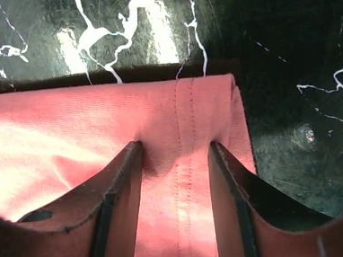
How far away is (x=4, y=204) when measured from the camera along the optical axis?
21.3 centimetres

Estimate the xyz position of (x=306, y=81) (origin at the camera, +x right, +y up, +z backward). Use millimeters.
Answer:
(49, 17, -126)

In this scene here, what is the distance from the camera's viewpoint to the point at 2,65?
16.7 centimetres

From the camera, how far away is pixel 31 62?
160 millimetres

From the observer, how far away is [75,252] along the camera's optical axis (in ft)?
0.186

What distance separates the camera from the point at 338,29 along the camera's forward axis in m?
0.113

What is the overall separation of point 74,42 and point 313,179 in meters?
0.117

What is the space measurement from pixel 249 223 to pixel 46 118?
0.385ft

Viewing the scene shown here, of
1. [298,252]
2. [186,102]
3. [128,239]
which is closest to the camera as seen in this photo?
[298,252]

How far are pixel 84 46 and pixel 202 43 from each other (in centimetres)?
5.1

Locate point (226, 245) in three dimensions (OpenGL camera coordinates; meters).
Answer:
(0.016, -0.033, -0.103)

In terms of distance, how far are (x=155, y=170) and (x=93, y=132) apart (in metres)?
0.032

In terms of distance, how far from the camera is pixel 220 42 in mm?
128

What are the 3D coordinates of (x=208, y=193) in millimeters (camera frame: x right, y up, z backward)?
(17, -29, -159)

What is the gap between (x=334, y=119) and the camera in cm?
13.2

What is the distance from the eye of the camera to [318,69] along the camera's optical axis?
123 mm

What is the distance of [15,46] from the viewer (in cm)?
15.8

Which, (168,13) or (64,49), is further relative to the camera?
(64,49)

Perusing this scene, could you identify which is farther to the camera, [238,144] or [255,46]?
[238,144]

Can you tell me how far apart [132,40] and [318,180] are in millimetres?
97

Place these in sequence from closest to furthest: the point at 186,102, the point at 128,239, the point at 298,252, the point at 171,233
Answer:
1. the point at 298,252
2. the point at 128,239
3. the point at 186,102
4. the point at 171,233

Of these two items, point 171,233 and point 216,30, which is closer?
point 216,30
